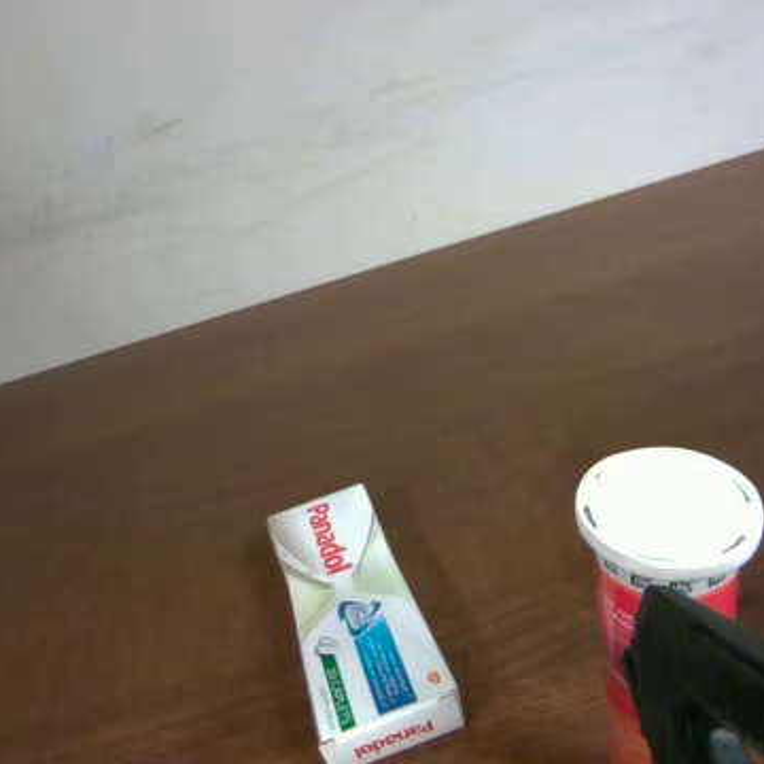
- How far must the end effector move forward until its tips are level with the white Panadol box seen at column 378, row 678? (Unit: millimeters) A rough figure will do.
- Roughly 105 mm ahead of the tips.
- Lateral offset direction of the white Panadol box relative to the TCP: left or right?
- Right for the white Panadol box.
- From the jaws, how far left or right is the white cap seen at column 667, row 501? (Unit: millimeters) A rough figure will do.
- 77 mm to the right or so.
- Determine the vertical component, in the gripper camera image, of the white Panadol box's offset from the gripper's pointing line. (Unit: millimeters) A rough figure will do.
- Shift 132 mm down to line up.
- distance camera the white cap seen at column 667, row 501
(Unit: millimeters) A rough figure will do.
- About 143 mm from the camera.
